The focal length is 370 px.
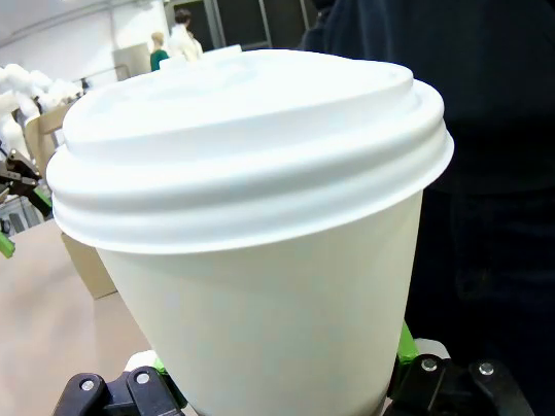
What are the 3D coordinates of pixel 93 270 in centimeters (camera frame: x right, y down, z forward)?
(-21.6, 7.2, 39.7)

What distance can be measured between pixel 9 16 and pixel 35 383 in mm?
5283

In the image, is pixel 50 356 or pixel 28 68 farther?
pixel 28 68

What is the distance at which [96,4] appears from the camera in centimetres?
452.1

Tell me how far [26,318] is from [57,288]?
0.068 metres

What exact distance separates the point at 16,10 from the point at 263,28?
376.2 cm

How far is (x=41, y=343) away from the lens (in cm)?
34.1

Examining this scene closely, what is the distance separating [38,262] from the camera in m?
0.546

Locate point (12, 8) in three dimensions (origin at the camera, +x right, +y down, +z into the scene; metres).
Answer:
(-3.300, -2.515, 3.339)

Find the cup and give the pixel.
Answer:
(259, 271)

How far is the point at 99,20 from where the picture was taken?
4.708 metres

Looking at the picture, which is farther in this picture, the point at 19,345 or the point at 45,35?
the point at 45,35

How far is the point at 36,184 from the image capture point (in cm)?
43.0

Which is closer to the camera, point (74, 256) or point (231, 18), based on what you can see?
point (74, 256)

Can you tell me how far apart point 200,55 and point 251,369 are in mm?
4235

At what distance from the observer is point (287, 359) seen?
0.071 metres

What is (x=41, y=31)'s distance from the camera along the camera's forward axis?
4.353 m

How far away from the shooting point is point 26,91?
1812mm
